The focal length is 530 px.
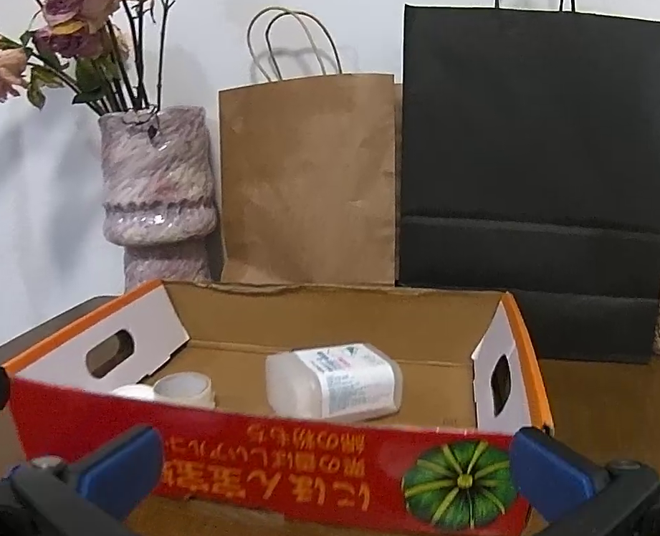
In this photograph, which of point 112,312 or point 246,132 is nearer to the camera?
point 112,312

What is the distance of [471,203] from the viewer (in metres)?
0.469

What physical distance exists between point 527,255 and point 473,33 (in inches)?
8.25

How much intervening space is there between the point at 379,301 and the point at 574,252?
0.185 m

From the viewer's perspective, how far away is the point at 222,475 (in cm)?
27.0

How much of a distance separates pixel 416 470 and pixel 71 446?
0.212 meters

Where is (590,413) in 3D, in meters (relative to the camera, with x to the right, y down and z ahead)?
(0.203, 0.111, 0.368)

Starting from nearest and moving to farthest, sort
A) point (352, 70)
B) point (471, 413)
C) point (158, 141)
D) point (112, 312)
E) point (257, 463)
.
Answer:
1. point (257, 463)
2. point (471, 413)
3. point (112, 312)
4. point (158, 141)
5. point (352, 70)

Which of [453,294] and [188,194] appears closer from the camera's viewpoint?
[453,294]

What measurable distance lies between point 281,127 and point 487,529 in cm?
44.3

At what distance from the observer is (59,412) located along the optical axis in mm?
285

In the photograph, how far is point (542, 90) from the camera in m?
0.431

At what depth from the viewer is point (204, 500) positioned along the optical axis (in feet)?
0.937

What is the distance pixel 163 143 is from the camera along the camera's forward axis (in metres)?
0.533

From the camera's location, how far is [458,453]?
23.5 cm

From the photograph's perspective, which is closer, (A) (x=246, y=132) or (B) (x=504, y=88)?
(B) (x=504, y=88)

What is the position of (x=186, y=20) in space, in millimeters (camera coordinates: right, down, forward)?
(-181, -317, 609)

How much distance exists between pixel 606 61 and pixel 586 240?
16.6 cm

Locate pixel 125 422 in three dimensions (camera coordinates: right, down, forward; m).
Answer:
(-0.115, 0.085, 0.273)

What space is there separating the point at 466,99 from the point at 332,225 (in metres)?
0.187

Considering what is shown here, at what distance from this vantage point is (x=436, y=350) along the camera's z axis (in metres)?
0.462

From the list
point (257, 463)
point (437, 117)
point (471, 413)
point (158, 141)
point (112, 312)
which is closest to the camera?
point (257, 463)

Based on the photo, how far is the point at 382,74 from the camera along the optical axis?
1.716 feet
